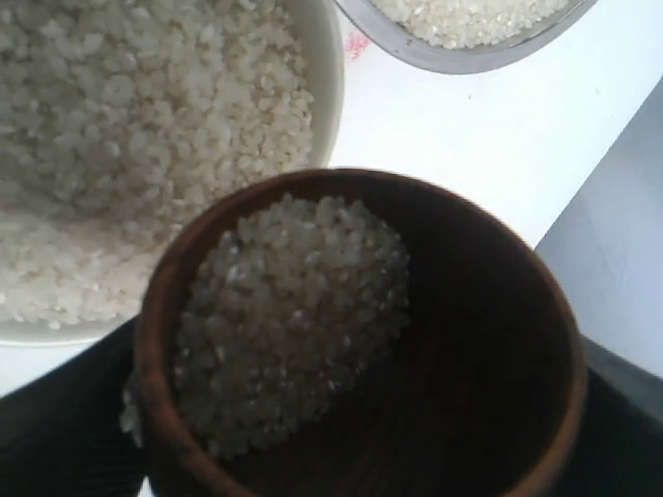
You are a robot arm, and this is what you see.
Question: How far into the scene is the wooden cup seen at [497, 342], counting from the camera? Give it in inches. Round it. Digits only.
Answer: 4

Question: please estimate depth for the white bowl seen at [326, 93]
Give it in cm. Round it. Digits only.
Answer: 15

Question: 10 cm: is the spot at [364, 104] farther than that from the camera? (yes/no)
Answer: yes

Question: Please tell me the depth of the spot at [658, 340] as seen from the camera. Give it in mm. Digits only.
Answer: 542

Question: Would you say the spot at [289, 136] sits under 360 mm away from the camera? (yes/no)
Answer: yes

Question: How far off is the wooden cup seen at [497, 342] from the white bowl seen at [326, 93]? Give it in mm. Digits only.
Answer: 87

